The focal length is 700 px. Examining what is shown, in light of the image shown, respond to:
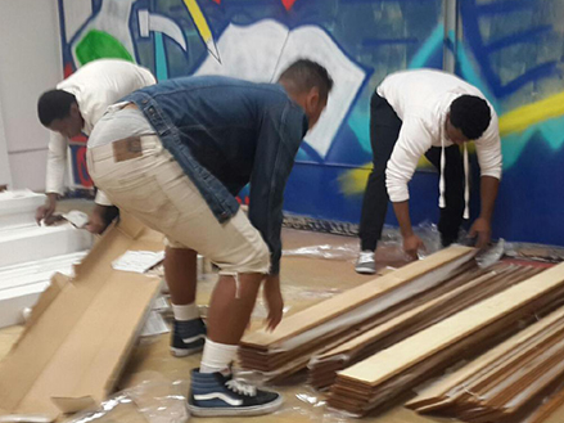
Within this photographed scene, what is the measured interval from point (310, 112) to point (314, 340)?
2.51ft

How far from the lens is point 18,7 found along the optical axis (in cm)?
442

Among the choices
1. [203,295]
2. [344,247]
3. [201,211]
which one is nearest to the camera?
[201,211]

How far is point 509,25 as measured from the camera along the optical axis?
3288 mm

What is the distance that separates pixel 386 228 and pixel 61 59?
7.81 ft

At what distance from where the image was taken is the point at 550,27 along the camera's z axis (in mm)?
3163

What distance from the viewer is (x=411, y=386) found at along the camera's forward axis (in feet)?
6.58

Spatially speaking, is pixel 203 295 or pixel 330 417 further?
pixel 203 295

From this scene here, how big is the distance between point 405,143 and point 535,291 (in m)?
0.87

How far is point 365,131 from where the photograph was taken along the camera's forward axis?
3.97 m

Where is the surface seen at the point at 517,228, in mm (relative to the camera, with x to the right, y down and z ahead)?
(1167, 83, 3431)

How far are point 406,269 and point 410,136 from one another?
0.59m

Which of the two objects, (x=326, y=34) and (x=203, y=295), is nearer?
(x=203, y=295)

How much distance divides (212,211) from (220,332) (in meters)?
0.35

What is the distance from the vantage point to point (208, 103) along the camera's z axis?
186 centimetres

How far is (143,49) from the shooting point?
496cm

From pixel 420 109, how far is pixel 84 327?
66.6 inches

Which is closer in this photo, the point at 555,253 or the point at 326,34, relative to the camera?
the point at 555,253

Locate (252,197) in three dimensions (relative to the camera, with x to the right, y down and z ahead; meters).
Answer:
(-0.08, -0.04, 1.89)

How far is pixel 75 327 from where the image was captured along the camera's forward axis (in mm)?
2226

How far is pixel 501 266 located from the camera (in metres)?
3.12

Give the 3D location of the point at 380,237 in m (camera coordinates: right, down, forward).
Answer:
(0.51, 0.13, 3.57)

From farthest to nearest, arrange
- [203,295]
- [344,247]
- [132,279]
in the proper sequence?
[344,247]
[203,295]
[132,279]
